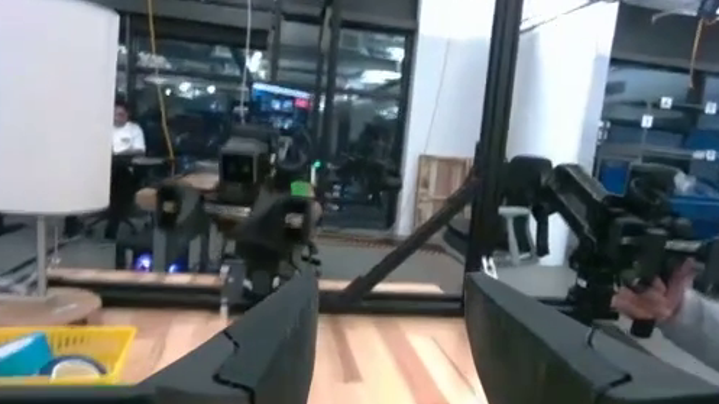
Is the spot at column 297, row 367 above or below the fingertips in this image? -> below
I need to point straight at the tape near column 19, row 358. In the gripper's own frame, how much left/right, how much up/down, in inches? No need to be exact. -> 12 inches left; 8 inches down
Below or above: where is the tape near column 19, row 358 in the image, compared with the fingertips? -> below
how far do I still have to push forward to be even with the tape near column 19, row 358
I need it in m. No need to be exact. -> 0.25 meters
